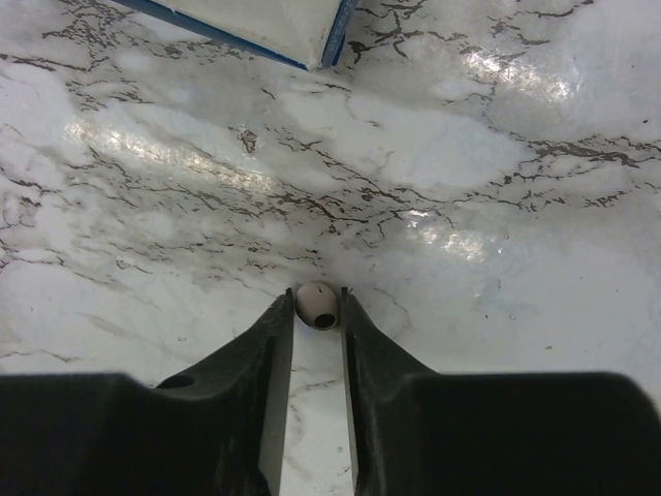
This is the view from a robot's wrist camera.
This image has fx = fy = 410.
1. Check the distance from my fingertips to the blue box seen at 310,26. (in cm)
9.3
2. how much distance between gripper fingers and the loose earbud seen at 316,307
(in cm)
0.3
